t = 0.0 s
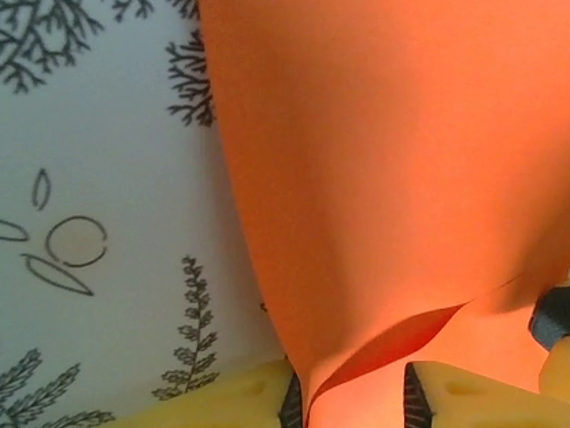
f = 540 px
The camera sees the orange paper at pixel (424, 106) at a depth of nine centimetres.
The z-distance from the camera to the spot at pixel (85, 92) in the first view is seven centimetres.
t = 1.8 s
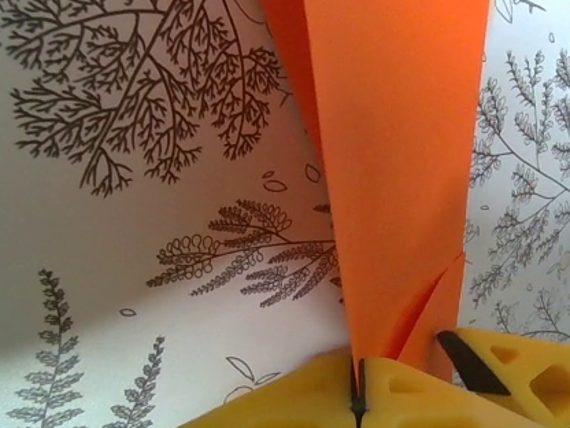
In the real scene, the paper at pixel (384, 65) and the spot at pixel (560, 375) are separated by nine centimetres, point to point.
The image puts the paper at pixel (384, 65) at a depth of twelve centimetres.
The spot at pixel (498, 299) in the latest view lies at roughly twenty centimetres from the camera.
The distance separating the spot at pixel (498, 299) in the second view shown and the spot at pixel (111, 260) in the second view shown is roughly fifteen centimetres.
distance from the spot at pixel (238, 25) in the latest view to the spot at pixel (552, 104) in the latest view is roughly thirteen centimetres
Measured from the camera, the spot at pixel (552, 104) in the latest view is eighteen centimetres away.
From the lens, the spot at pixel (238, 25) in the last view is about ten centimetres away.
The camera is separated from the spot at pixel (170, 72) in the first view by seven centimetres.
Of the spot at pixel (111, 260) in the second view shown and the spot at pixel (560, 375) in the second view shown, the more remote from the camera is the spot at pixel (560, 375) in the second view shown.
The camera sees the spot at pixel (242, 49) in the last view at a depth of eleven centimetres.
